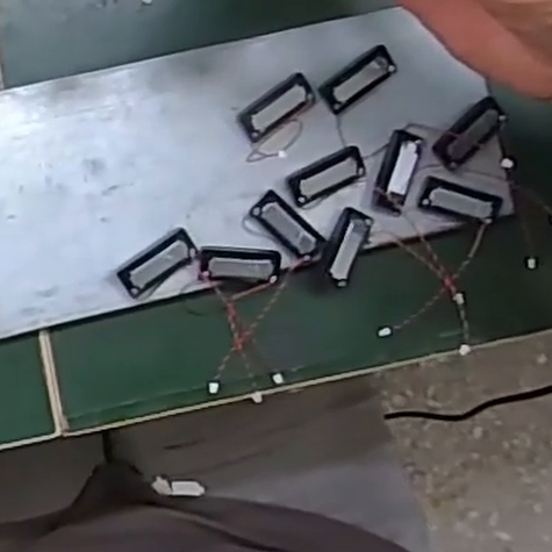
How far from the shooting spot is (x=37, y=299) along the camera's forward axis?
0.28m

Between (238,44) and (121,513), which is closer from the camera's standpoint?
(238,44)

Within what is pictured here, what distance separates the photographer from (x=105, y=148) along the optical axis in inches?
11.30

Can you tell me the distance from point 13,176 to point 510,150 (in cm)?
17.4

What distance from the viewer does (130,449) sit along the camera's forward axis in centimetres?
48.1

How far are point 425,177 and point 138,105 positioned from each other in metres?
0.10

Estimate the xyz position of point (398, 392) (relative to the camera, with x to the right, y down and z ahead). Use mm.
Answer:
(145, 139, 1130)

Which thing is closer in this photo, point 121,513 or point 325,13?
point 325,13

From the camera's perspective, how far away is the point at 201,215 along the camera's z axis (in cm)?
29.7

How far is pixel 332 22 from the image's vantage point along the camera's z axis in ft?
1.00

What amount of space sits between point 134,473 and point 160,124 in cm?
24.9

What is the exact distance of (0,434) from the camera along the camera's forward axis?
11.46 inches

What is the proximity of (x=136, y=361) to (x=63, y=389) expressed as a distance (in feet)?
0.09

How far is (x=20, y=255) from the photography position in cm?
28.2

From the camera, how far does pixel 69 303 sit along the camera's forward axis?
0.29 meters

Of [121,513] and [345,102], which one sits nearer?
[345,102]

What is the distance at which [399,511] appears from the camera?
0.54 meters

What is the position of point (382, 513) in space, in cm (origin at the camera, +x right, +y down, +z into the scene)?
(5.7, 13.0, 51.8)

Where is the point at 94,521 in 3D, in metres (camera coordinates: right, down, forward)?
(-0.094, 0.125, 0.453)

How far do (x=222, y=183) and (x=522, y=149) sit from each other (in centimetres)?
10.6

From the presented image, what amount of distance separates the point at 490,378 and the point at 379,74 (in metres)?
0.90
